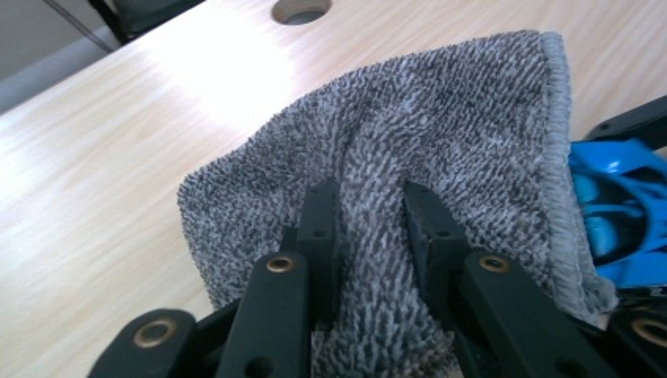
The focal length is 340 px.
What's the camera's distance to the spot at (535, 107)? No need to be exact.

0.10 meters

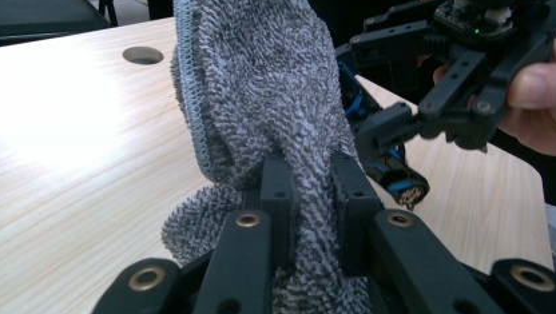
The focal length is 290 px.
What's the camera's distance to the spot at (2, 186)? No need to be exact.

0.21 meters

